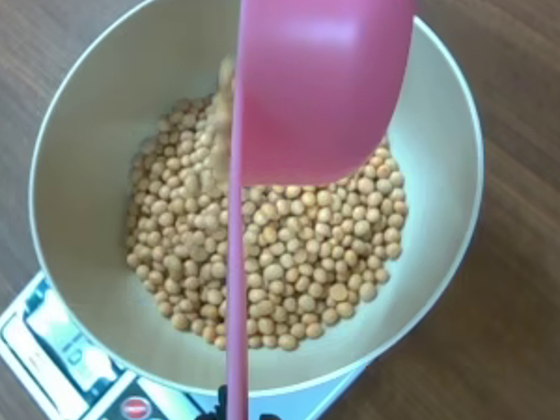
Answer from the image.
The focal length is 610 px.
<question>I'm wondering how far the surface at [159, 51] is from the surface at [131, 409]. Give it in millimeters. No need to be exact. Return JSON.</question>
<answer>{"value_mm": 166}</answer>
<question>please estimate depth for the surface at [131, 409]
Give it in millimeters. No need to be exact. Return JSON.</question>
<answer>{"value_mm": 280}</answer>
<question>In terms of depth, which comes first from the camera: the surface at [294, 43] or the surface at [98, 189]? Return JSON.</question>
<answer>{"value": "surface at [294, 43]"}</answer>
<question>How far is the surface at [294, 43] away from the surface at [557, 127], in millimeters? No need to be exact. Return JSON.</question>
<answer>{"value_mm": 249}</answer>
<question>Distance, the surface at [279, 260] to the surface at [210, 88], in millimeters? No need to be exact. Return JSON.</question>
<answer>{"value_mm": 93}</answer>
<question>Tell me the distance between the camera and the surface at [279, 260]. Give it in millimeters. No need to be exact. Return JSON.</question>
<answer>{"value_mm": 256}</answer>
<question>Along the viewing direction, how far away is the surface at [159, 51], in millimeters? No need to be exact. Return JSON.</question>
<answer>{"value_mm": 264}</answer>
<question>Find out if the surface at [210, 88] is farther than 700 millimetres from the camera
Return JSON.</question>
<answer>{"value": false}</answer>
